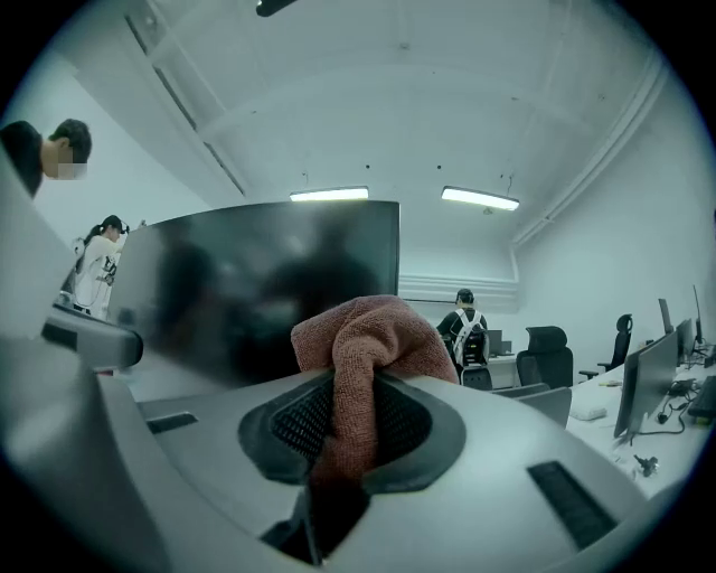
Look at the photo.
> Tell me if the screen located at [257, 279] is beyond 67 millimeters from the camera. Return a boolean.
true
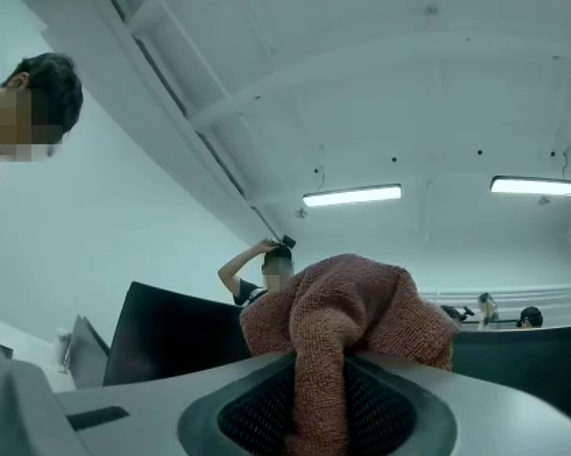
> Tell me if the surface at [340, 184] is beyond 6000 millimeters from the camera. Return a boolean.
false
